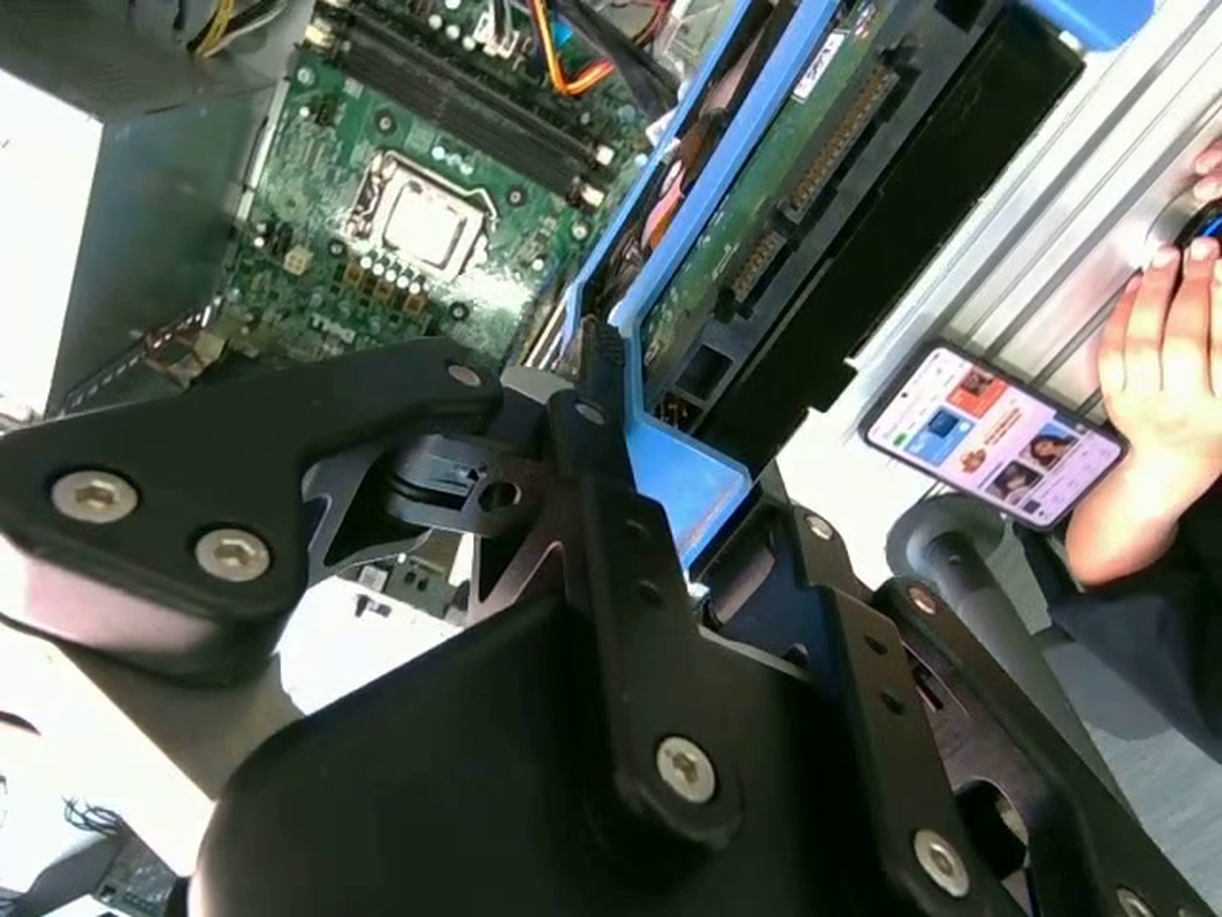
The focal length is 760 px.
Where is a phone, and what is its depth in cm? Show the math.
Location: (961, 421)
Opposite edges: (964, 491), (1022, 384)
Size in pixels = √((1022 − 964)² + (491 − 384)²) = 122 px
Actual size ≈ 7.9 cm
Distance from the camera = focal length × actual size / size in pixels = 760 × 7.9 / 122 = 49.2 cm
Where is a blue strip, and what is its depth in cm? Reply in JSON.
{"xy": [1096, 27], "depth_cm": 9.9}
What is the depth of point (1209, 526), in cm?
55.0
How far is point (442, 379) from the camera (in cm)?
10.4
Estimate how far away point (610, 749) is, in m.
0.062
